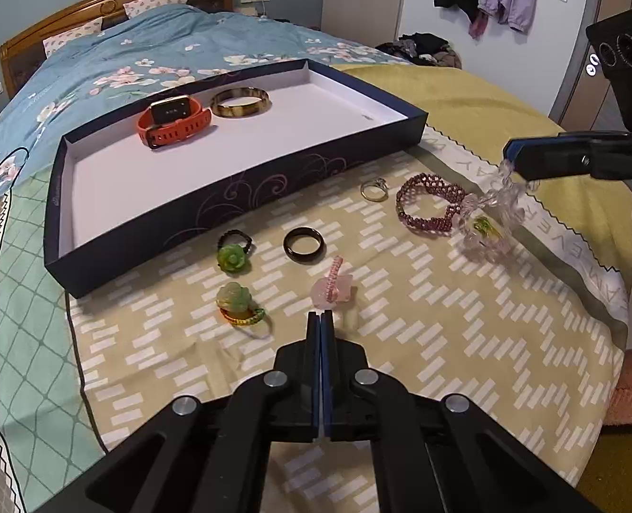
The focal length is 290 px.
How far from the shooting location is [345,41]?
2.946ft

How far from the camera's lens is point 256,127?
24.1 cm

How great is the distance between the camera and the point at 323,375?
0.280ft

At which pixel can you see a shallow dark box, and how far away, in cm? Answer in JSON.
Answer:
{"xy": [238, 186], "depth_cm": 15.6}

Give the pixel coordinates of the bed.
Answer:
(134, 49)

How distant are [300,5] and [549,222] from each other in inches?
107.04

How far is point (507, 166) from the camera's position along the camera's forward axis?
123 millimetres

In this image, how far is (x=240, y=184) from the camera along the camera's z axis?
156 millimetres

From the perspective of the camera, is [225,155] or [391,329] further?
[225,155]

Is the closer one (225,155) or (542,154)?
(542,154)

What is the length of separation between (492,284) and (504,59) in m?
1.707

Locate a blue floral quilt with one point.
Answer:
(91, 63)

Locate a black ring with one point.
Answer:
(303,246)

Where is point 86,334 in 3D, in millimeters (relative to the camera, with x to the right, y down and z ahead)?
(-121, 43, 116)

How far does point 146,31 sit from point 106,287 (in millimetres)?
1783

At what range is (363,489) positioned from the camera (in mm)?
89

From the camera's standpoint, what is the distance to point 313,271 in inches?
6.04

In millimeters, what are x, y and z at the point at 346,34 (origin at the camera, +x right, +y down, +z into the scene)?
(255, -1843, 1921)

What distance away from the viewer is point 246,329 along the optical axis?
0.131 metres

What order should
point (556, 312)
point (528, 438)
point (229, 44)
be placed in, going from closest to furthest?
point (528, 438)
point (556, 312)
point (229, 44)

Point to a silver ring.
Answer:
[374, 190]

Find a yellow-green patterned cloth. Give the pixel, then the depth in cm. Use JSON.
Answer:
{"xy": [409, 319], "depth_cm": 13.9}
